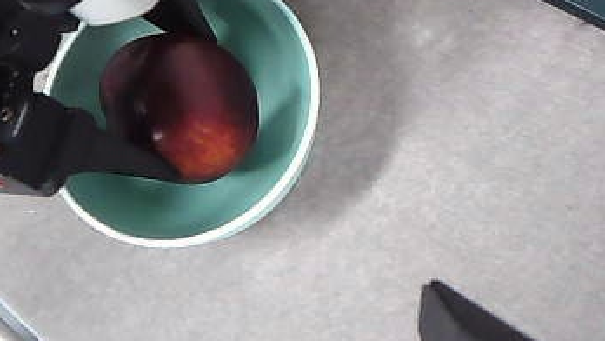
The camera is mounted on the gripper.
To line the gripper up with the bowl at (x=291, y=150), it needs to move 3.6 centimeters to the right.
Measured at the fingertips, my distance to the plum at (x=186, y=103) is 16.5 centimeters.
The along-axis distance from the fingertips to the bowl at (x=291, y=150) works out to 19.3 centimeters.
